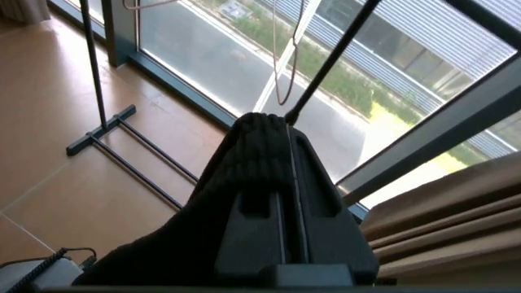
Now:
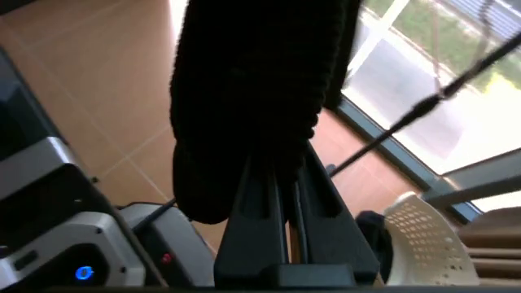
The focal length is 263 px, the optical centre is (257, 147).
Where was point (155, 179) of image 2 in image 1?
[42, 232]
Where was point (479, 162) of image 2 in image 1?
[359, 167]
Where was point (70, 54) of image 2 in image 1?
out of view
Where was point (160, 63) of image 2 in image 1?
[46, 103]
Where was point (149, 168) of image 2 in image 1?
[33, 220]
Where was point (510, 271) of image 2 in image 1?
[393, 253]
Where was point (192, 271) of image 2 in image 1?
out of view
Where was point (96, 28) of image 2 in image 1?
out of view
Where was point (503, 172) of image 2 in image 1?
[373, 172]
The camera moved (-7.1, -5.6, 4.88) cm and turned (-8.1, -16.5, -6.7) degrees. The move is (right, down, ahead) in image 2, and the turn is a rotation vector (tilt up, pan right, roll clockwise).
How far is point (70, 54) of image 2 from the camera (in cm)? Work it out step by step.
In image 1: out of view, so can't triangulate
Depth ≈ 133.0 cm
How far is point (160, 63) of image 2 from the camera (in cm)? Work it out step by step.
In image 1: (46, 103)
Lens distortion: small
Without the rotation = (46, 103) rotated by (8.1, 16.5, 6.7) degrees = (152, 56)
Parallax in x = 152 - 160 = -8 px, too small to triangulate
Depth ≈ 139.2 cm
